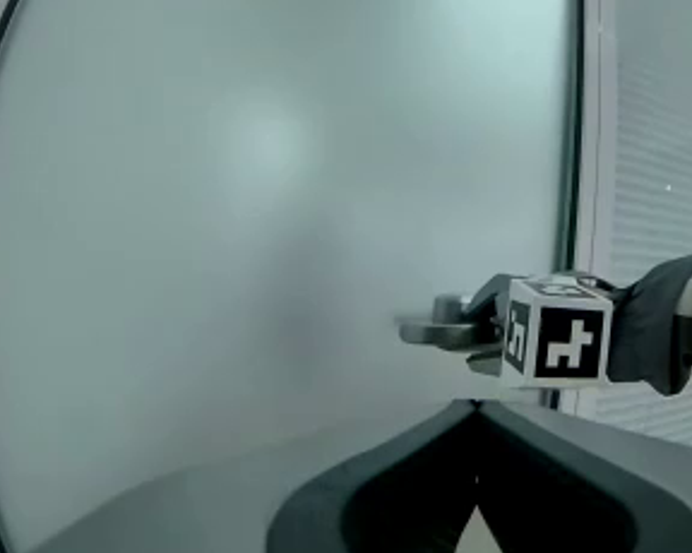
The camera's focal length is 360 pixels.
The camera sees the spot at column 318, row 328 at a depth of 45.0 centimeters.
From the camera's viewpoint, the closer of the spot at column 270, row 390 and the spot at column 529, row 316 is the spot at column 529, row 316.
The segment joining the spot at column 529, row 316 and the spot at column 318, row 328 has a length of 27.3 centimeters.
From where the picture was taken, the spot at column 368, row 296 is about 44.4 centimeters away.
The distance between the lens and the spot at column 164, row 352 is 46.0 centimeters.
Looking through the camera, the spot at column 395, row 296 is about 44.3 centimeters away.
